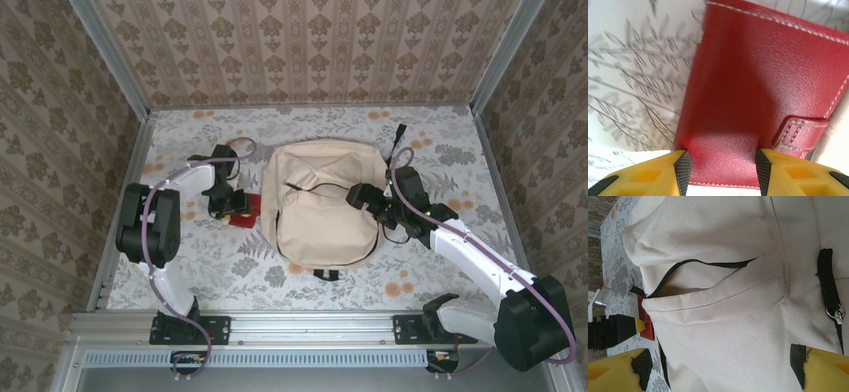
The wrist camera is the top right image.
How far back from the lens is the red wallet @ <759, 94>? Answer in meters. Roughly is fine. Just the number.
0.08
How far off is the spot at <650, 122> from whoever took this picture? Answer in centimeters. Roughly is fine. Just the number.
9
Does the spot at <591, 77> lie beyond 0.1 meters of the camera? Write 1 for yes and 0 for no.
0
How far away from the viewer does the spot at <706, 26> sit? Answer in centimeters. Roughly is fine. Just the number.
7
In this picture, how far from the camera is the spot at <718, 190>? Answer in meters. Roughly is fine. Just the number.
0.12
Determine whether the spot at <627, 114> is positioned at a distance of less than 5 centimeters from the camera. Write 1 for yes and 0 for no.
0
